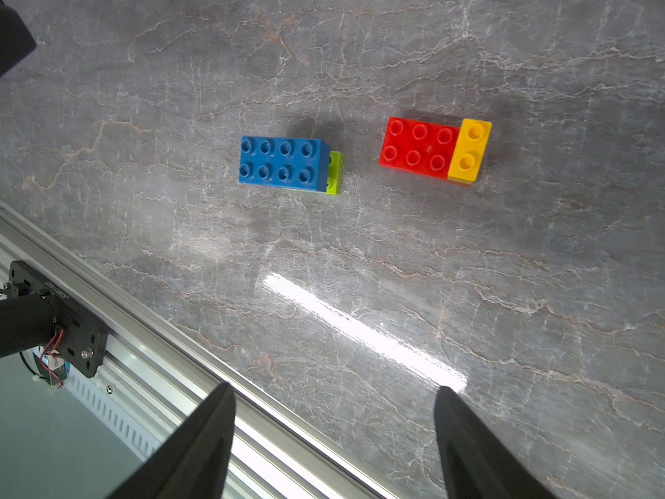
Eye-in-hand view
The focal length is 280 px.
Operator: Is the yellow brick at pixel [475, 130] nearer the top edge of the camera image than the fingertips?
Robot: Yes.
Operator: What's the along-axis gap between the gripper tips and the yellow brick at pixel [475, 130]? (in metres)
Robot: 0.107 m.
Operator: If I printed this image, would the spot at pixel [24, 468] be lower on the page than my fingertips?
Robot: Yes.
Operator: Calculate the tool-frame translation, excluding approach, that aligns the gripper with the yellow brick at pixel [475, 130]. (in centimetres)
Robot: Right 8.1 cm, then up 6.9 cm.
